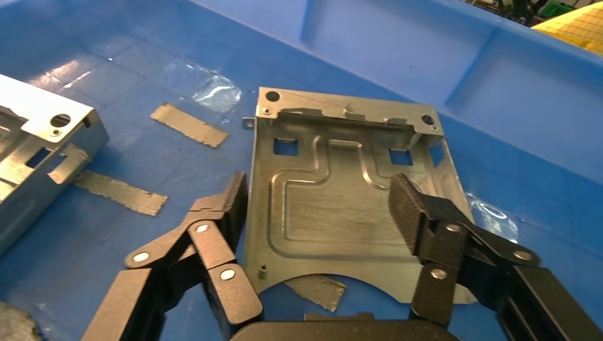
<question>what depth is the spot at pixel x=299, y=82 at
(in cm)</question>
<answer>26.2</answer>
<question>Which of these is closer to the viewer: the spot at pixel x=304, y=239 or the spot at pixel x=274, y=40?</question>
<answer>spot at pixel x=304, y=239</answer>
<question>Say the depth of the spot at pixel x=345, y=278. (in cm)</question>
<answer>16.4</answer>
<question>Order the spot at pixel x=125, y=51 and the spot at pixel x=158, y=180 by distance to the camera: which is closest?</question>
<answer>spot at pixel x=158, y=180</answer>
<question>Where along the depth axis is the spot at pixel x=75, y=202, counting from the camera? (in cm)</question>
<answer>17.1</answer>
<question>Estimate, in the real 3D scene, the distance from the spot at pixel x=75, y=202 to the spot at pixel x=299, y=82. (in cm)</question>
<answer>17.9</answer>
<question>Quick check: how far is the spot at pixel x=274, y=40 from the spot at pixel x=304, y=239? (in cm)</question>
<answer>20.0</answer>
